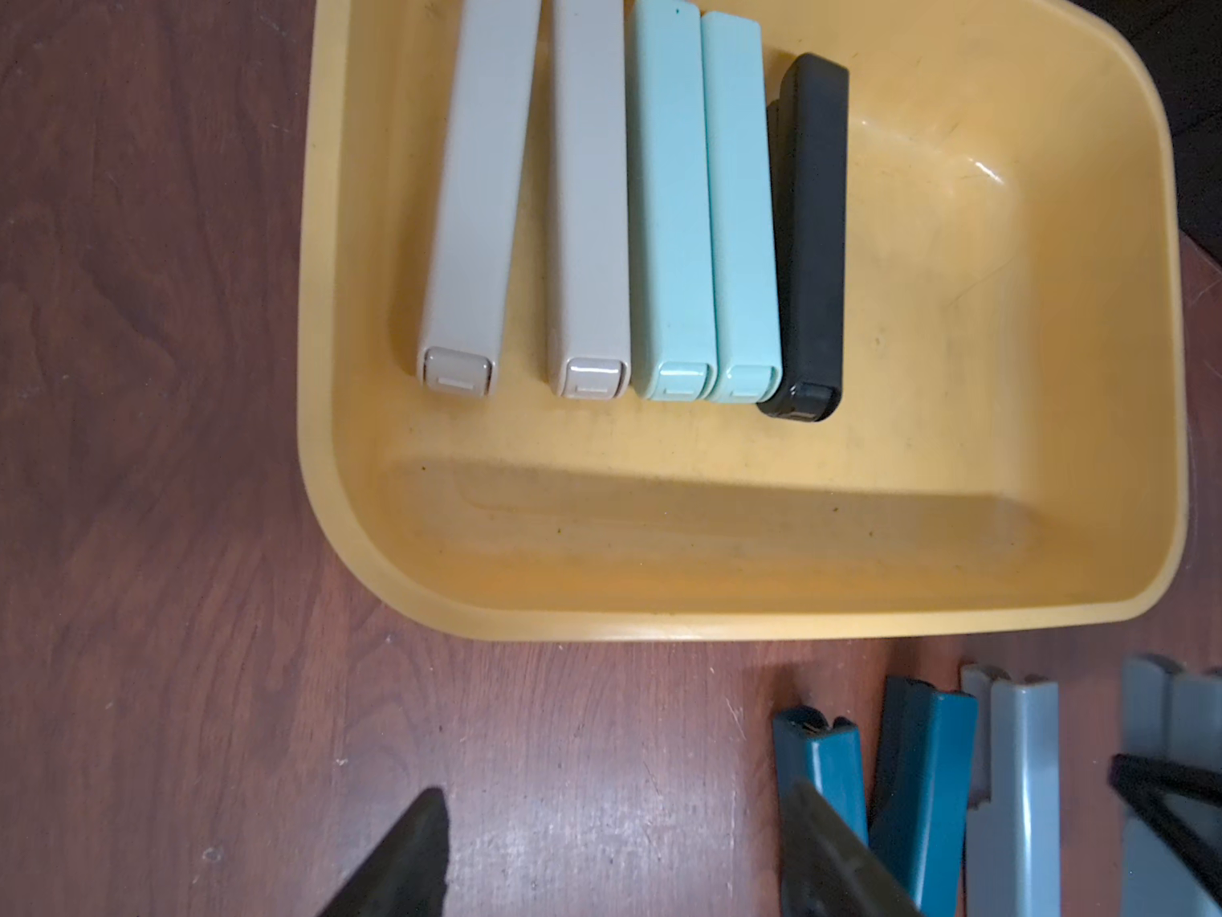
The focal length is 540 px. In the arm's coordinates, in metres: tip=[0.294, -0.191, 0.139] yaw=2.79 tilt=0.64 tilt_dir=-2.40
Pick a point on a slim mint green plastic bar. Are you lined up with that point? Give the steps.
Slim mint green plastic bar: pixel (732, 34)
Where the gripper would land if it went straight down: (521, 653)
Offset right in the image ~ 0.074 m
Offset up in the image ~ 0.232 m
Image right, in the arm's axes = (cos(yaw), sin(yaw)) = (cos(2.79), sin(2.79)) = (-0.939, 0.344)
Image up, in the arm's axes = (-sin(yaw), cos(yaw)) = (-0.344, -0.939)
Move = offset right * image right + offset up * image up = 0.074 * (-0.939, 0.344) + 0.232 * (-0.344, -0.939) = (-0.149, -0.192) m
Target = tip + move = (0.294, -0.191) + (-0.149, -0.192) = (0.145, -0.383) m
Length of the move = sqrt((-0.149)**2 + (-0.192)**2) = 0.243 m
Lined up (within 0.02 m)? 0.243 >= 0.02, so no
